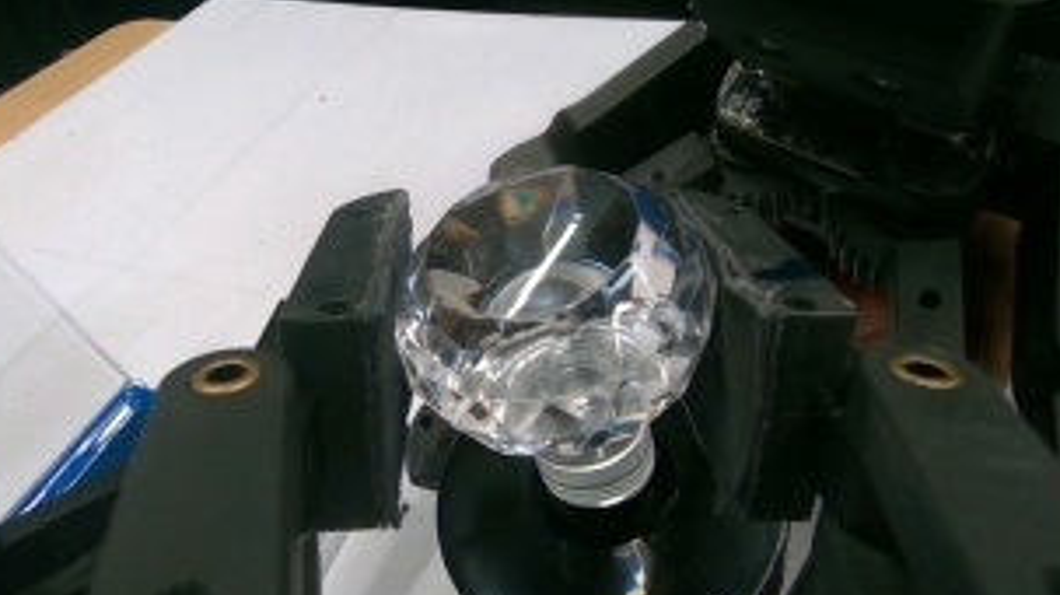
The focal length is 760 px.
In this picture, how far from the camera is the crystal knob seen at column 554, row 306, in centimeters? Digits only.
8.1
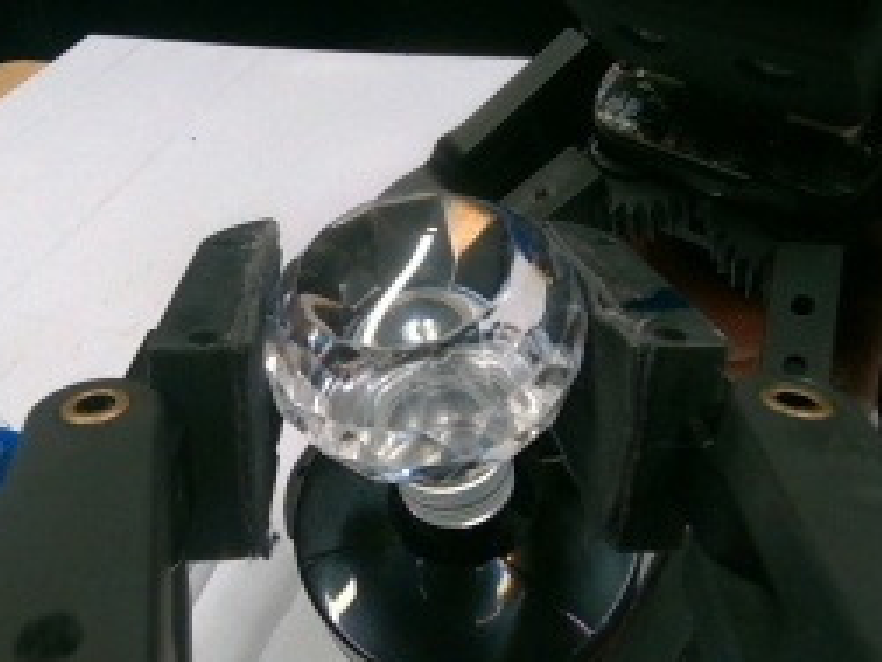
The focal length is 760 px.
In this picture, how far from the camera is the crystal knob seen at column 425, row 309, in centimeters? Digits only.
8.7
